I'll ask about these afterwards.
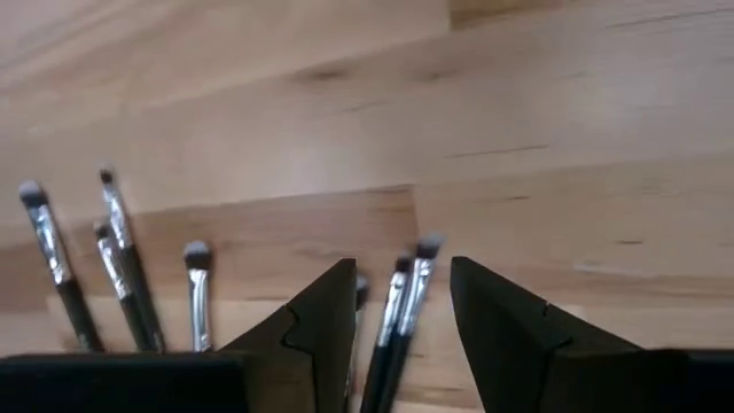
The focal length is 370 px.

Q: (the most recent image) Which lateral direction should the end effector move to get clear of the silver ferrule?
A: right
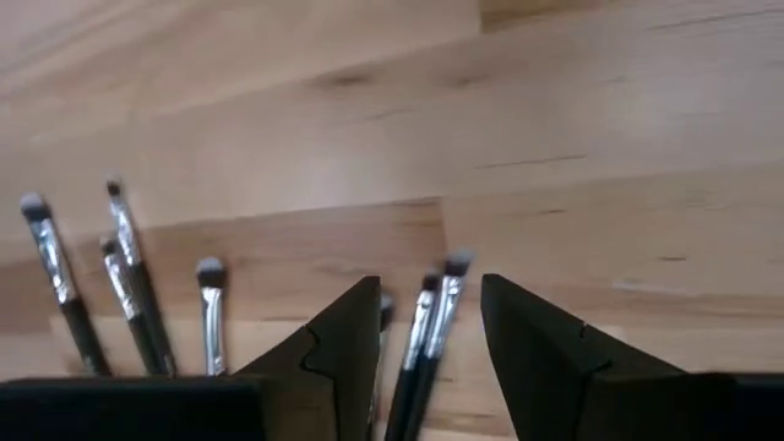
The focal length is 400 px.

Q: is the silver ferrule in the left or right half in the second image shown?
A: left
